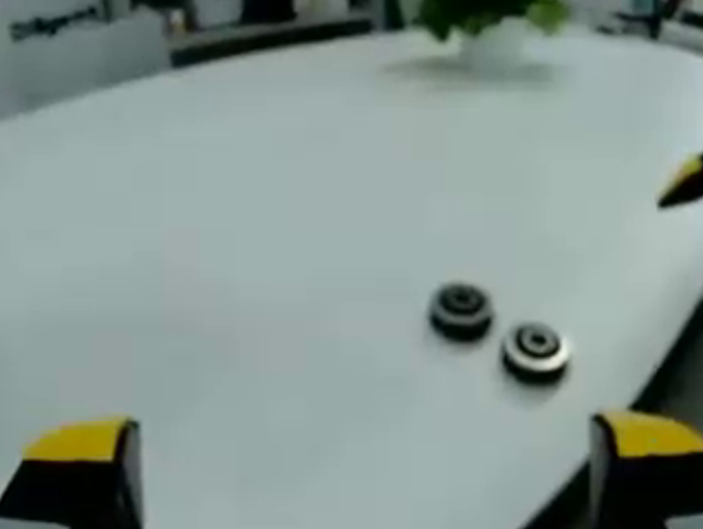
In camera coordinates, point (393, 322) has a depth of 32.1 centimetres.
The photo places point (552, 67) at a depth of 96.9 centimetres.
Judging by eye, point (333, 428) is 25.3 centimetres from the camera.
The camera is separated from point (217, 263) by 38.7 centimetres.
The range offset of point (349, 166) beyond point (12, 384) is 26.7 centimetres.
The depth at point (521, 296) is 33.4 centimetres.
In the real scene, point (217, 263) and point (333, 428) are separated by 19.3 centimetres, point to point.
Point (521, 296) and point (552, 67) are 87.3 centimetres apart.
